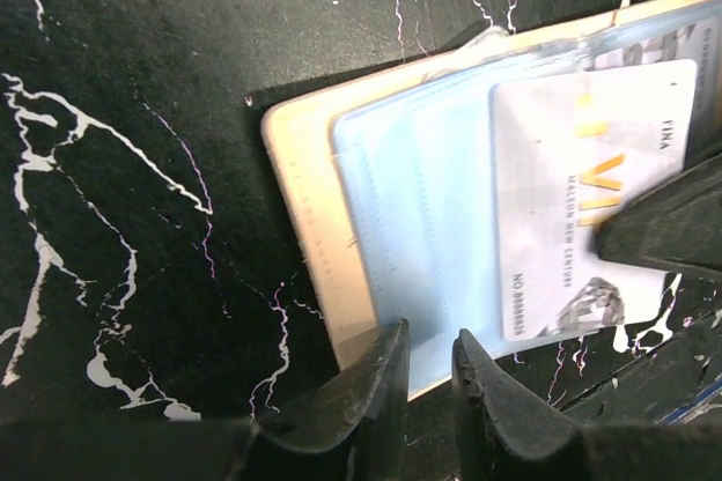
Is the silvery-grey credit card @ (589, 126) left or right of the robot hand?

Confirmed: right.

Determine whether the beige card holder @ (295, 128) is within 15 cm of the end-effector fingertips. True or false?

True.

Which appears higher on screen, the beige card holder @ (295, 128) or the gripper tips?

The beige card holder @ (295, 128) is higher in the picture.

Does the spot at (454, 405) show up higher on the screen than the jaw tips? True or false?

False.

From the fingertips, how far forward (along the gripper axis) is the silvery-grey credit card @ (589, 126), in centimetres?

Estimated 4.1 cm.

